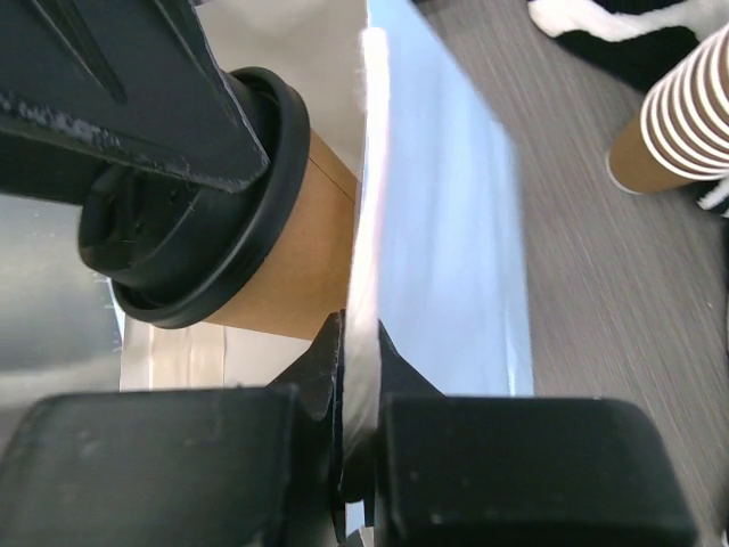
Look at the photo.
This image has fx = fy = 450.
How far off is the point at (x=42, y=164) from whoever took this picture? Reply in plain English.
The camera is separated from the point at (x=42, y=164) by 0.138 m.
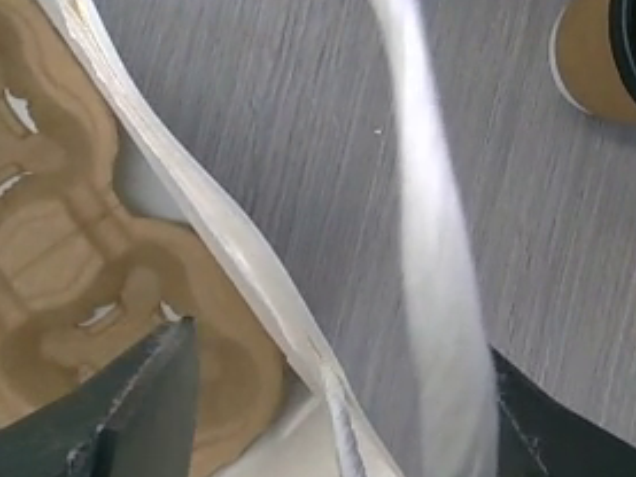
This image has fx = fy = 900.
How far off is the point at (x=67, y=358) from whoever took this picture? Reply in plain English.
The camera is separated from the point at (x=67, y=358) by 0.362 m.
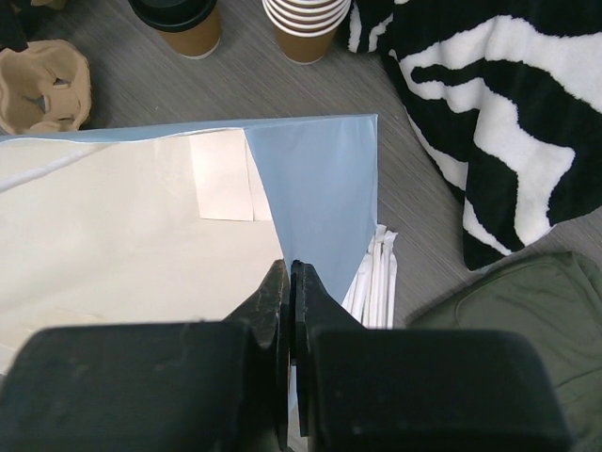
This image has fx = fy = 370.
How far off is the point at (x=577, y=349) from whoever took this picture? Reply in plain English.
The camera is separated from the point at (x=577, y=349) by 0.413 m.
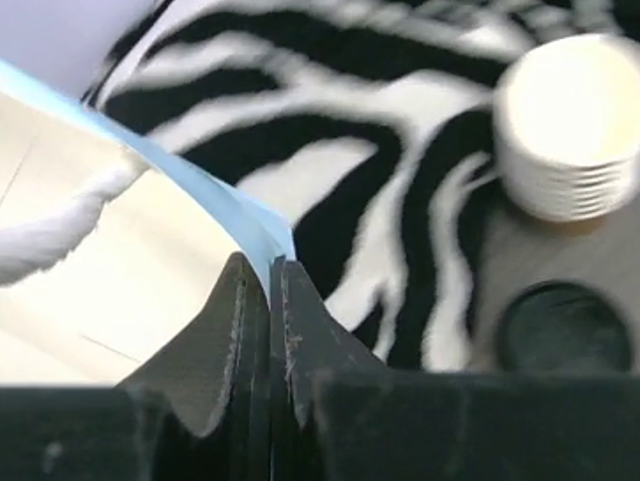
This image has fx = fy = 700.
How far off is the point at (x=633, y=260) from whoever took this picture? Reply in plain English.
The camera is separated from the point at (x=633, y=260) by 0.559 m.
